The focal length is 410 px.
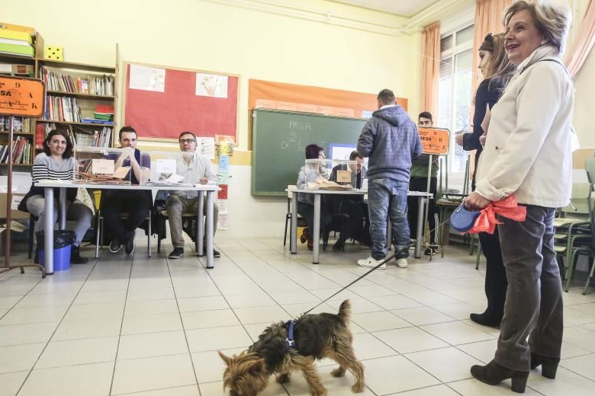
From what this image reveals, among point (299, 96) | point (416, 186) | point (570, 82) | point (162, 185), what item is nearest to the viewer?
point (570, 82)

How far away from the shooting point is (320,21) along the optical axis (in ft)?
19.8

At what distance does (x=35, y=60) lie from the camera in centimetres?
463

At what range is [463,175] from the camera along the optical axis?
564cm

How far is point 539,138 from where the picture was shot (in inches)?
53.7

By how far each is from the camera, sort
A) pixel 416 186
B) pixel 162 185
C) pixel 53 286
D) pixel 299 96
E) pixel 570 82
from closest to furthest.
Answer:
pixel 570 82 → pixel 53 286 → pixel 162 185 → pixel 416 186 → pixel 299 96

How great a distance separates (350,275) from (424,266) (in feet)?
2.87

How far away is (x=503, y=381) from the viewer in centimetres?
160

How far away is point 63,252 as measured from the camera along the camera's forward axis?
342 cm

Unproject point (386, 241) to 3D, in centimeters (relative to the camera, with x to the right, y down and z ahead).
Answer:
(87, 43, 397)

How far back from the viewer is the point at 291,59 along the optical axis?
19.4 feet

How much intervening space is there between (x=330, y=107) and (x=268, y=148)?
1.15 meters

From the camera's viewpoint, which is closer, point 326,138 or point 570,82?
point 570,82

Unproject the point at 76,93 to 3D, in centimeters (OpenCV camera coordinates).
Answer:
(-249, -119, 480)

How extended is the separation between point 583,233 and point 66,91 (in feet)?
18.0

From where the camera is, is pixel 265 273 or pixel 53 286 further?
pixel 265 273

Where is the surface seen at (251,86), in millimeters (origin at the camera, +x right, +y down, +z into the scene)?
(-626, -1534, 5715)

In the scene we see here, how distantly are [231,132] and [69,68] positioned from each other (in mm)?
1990

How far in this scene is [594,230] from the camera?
324 centimetres

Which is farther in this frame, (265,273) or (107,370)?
(265,273)

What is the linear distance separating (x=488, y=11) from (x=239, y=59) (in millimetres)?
3286

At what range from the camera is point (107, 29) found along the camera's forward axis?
5.12 m

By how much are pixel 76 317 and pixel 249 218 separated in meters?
3.55
